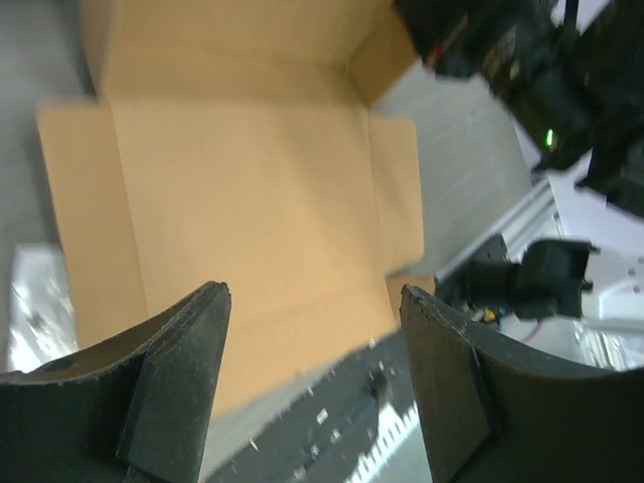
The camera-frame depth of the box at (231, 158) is 12.8 in.
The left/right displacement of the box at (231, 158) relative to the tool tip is 2.8 in to the left.
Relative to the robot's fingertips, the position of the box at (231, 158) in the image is higher.
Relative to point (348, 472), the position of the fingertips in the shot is higher.
